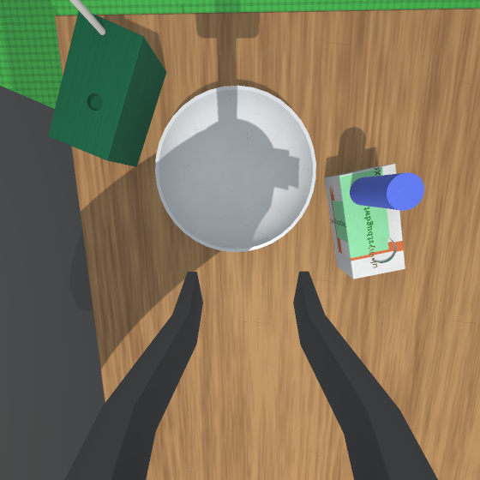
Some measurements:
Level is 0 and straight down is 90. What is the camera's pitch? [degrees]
79 deg
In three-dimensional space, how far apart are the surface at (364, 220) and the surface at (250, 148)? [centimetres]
12.6 cm
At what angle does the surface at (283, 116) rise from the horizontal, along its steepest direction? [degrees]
61 deg
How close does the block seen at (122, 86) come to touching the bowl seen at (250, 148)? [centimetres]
2.6 cm
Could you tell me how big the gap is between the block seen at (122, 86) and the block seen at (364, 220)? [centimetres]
18.1 cm
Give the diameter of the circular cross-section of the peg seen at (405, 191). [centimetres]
2.4 cm
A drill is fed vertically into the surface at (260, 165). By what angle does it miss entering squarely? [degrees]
0 deg
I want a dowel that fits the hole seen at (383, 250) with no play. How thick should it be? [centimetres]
2.4 cm
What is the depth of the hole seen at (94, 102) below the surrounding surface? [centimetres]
0.5 cm
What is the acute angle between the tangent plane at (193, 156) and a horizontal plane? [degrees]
29 deg
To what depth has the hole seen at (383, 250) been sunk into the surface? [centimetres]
0.4 cm
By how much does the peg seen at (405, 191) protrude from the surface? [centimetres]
5.8 cm
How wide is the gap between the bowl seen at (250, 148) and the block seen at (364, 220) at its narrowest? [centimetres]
1.8 cm
